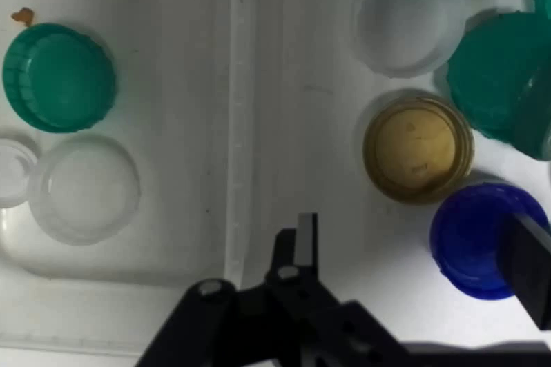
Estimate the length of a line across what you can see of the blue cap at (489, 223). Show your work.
Real size ≈ 4.3 cm
Endpoints: (456, 286), (510, 186)
Apparent size = √((510 − 456)² + (286 − 186)²) = 114 px
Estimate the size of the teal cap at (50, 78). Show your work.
Real size ≈ 4.2 cm
Endpoints: (3, 78), (114, 78)
Apparent size = 114 − 3 = 111 px
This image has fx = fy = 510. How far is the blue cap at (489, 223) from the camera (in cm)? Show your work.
Depth = focal length × real size / apparent size = 510 × 4.3 / 114 = 19.2 cm
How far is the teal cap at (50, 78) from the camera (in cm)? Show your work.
Depth = focal length × real size / apparent size = 510 × 4.2 / 111 = 19.3 cm
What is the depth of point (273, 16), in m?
0.192
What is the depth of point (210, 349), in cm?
10.0
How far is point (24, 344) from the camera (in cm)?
16.4
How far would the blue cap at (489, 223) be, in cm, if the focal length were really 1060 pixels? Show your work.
Depth = focal length × real size / apparent size = 1060 × 4.3 / 114 = 40.0 cm
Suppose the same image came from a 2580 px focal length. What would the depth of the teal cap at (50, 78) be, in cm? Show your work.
Depth = focal length × real size / apparent size = 2580 × 4.2 / 111 = 97.6 cm
